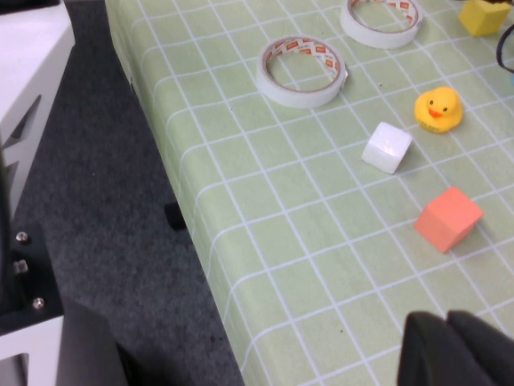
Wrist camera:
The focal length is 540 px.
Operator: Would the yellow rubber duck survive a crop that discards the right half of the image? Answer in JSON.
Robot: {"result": "no"}
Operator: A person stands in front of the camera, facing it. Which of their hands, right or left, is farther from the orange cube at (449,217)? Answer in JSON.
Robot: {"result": "right"}
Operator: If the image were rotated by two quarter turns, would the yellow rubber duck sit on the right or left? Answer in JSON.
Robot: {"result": "left"}
